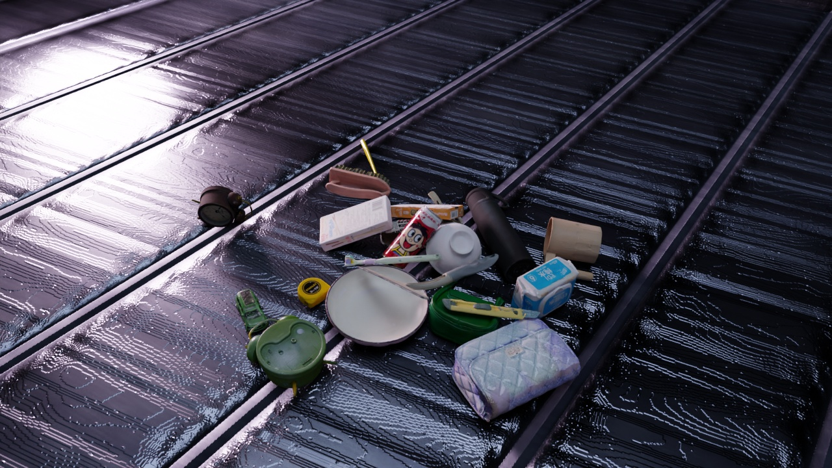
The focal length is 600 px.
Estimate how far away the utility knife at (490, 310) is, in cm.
106.6
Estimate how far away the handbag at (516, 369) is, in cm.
101.8
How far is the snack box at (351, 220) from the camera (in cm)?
125.8
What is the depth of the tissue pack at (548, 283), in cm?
113.7
